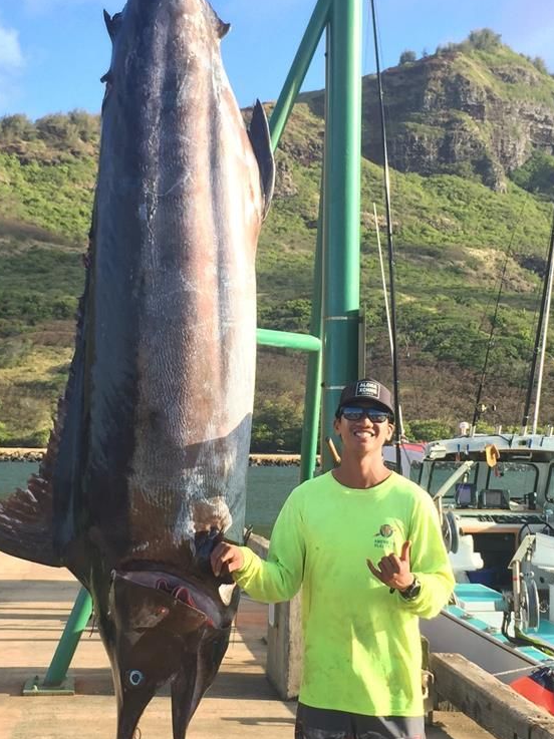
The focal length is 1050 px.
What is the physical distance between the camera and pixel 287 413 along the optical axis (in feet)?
200

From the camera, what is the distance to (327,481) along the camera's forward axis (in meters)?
2.52

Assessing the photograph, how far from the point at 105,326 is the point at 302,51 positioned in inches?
95.8

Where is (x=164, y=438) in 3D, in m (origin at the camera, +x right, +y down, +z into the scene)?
(-0.25, 0.15, 2.30)

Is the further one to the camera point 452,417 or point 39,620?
point 452,417

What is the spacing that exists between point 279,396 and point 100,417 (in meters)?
64.0

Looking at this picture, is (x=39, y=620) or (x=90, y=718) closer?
(x=90, y=718)

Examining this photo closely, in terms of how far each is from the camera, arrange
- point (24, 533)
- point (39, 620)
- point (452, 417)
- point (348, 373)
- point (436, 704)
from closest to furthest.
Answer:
point (24, 533), point (348, 373), point (436, 704), point (39, 620), point (452, 417)

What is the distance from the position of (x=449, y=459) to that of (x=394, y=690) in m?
7.86

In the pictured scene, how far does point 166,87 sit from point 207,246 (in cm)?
41

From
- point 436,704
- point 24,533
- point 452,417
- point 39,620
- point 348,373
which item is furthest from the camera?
point 452,417

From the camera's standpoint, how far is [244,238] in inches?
97.5

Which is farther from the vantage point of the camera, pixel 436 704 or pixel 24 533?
pixel 436 704

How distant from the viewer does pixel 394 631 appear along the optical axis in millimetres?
2414

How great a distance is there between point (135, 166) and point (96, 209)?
158mm

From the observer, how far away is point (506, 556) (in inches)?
431

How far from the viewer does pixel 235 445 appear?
2.35 m

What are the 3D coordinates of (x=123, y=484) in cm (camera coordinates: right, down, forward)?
(-34, 25, 230)

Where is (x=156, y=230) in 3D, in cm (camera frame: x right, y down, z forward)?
(-28, -32, 241)

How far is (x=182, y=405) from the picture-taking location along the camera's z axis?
2313 mm

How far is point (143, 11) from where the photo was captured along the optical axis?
2.58m

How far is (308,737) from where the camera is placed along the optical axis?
242cm

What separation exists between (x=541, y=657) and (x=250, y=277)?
5.11 meters
